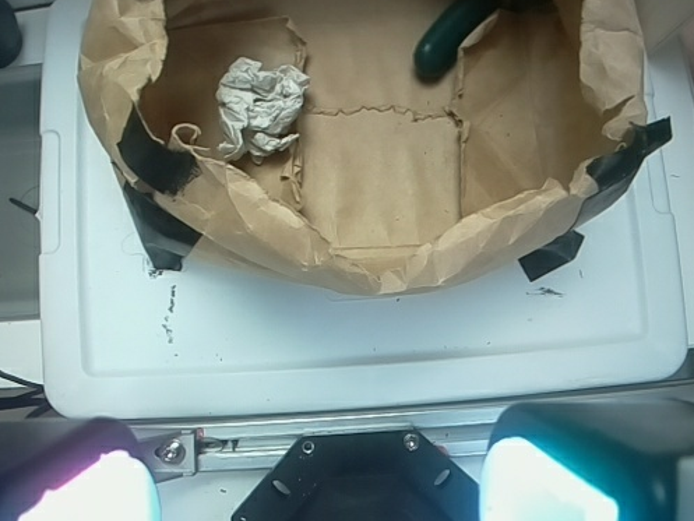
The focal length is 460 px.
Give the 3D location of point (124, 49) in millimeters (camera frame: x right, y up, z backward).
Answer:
(-95, 92, -191)

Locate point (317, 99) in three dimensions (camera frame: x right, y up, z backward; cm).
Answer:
(-1.9, 10.6, -30.8)

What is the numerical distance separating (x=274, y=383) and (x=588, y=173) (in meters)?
0.203

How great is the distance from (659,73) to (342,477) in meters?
0.350

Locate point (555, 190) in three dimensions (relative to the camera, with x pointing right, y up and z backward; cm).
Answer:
(7.7, 2.6, -17.7)

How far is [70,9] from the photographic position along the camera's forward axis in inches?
12.19

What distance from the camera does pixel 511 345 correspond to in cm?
29.7

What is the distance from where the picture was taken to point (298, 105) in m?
0.268

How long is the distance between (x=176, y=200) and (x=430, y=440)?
0.205 meters

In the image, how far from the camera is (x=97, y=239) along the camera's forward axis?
290mm

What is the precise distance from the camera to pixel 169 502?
0.271 meters

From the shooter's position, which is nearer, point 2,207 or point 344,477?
point 344,477

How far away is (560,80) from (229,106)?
0.212m

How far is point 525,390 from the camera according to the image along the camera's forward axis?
0.964 feet

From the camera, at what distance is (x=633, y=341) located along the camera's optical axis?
304mm

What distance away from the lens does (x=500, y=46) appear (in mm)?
315

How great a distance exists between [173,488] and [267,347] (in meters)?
0.108

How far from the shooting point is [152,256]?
28.1 cm

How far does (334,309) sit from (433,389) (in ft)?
0.260
